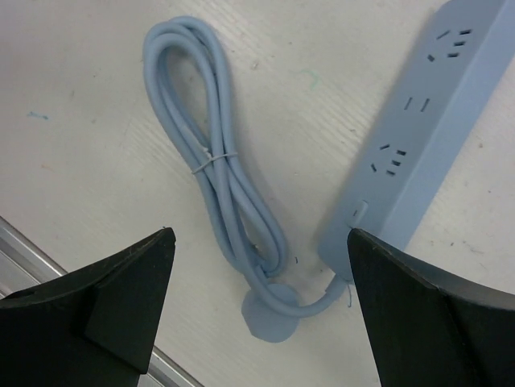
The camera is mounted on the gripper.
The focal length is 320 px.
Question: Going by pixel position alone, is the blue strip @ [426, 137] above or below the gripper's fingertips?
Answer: above

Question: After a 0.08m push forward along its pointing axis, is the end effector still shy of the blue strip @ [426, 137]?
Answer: nope

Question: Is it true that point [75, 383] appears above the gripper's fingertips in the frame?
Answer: nope

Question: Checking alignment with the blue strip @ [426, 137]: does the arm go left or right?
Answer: right

